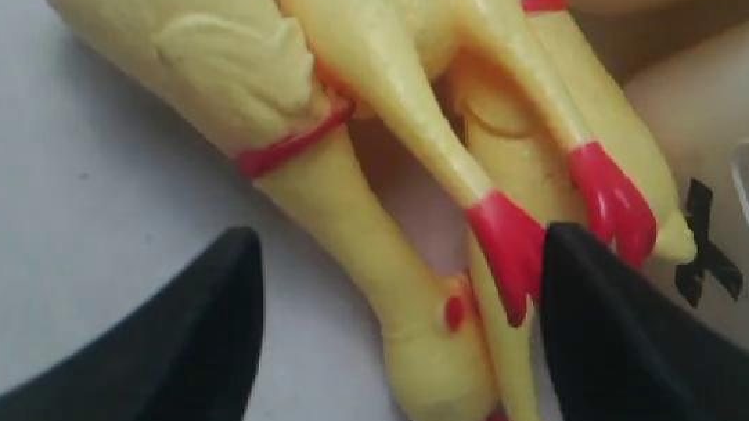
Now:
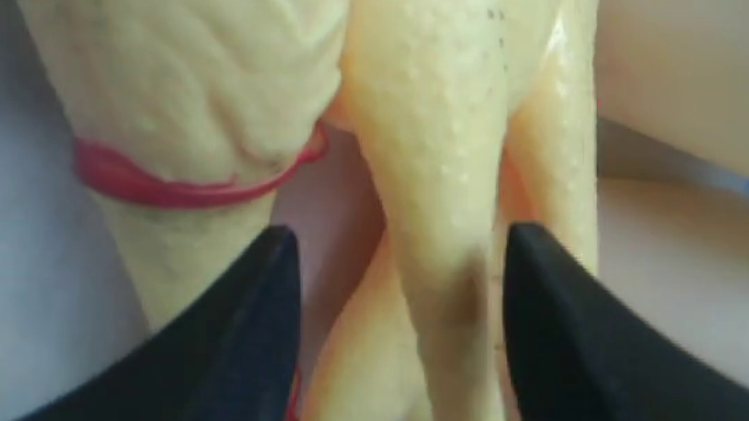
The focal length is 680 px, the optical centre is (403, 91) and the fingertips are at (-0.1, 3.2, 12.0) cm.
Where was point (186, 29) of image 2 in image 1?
[217, 64]
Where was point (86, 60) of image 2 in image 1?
[200, 108]
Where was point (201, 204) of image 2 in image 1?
[289, 154]
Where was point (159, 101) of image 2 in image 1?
[233, 106]
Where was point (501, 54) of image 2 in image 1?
out of view
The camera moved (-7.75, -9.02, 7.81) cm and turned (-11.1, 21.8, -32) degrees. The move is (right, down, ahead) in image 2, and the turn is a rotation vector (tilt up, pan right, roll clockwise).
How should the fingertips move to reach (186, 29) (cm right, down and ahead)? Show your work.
Same point in image 1: (217, 64)
Lens distortion: small
Corrected for the turn = (217, 64) rotated by (11.1, -21.8, 32) degrees = (-14, -287)
Parallax in y = -287 - 29 = -316 px
Pixels from centre = -287 - 91 = -378 px
Depth = (focal length * move down - pixels from centre * move ahead) / parallax = (680 * (-9.02) - (-378) * 7.81) / (-316) = (-6133.6 - (-2952.18)) / (-316) = -3181.42 / (-316) = 10.1 cm
Right of the camera = (x - centre x) * depth / focal length = (186 - 403) * 10.1 / 680 = -3.2 cm
Down from the camera = (y - centre y) * depth / focal length = (29 - 91) * 10.1 / 680 = -0.9 cm
From the fingertips = (right, down, depth) - fingertips = (-3.2, -0.9, 10.1) - (-0.1, 3.2, 12.0) = (-3.1, -4.1, -1.9) cm
Would closing now pinch that exact spot? no
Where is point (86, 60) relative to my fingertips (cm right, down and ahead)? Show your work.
Same point in image 1: (200, 108)
Lens distortion: small
Corrected for the turn = (200, 108) rotated by (11.1, -21.8, 32) degrees = (-63, -253)
Parallax in y = -253 - 60 = -313 px
Pixels from centre = -253 - 91 = -344 px
Depth = (focal length * move down - pixels from centre * move ahead) / parallax = (680 * (-9.02) - (-344) * 7.81) / (-313) = (-6133.6 - (-2686.64)) / (-313) = -3446.96 / (-313) = 11.0 cm
Right of the camera = (x - centre x) * depth / focal length = (86 - 403) * 11.0 / 680 = -5.1 cm
Down from the camera = (y - centre y) * depth / focal length = (60 - 91) * 11.0 / 680 = -0.5 cm
From the fingertips = (right, down, depth) - fingertips = (-5.1, -0.5, 11.0) - (-0.1, 3.2, 12.0) = (-5.0, -3.7, -1.0) cm
Would closing now pinch that exact spot? no
